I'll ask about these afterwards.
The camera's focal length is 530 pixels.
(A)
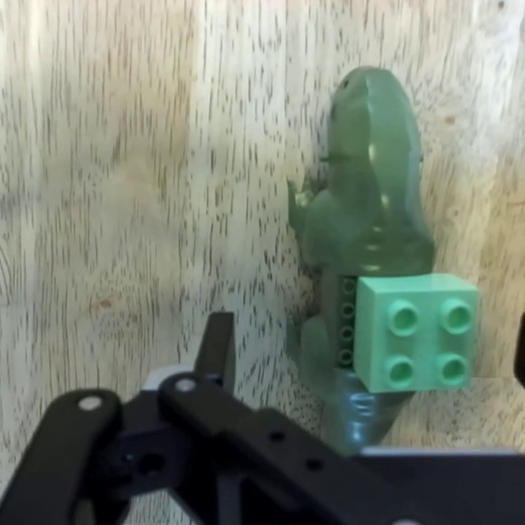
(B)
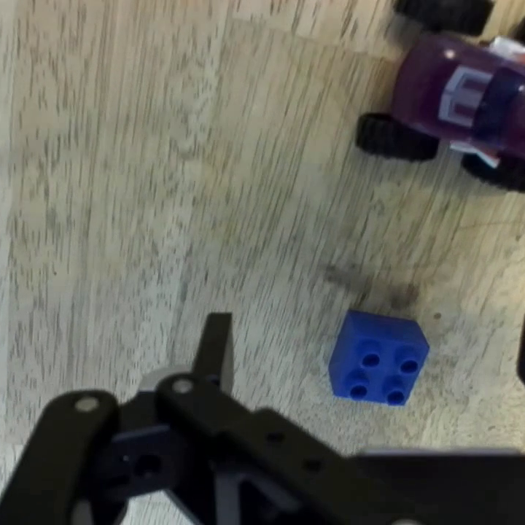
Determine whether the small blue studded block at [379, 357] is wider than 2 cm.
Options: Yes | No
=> Yes
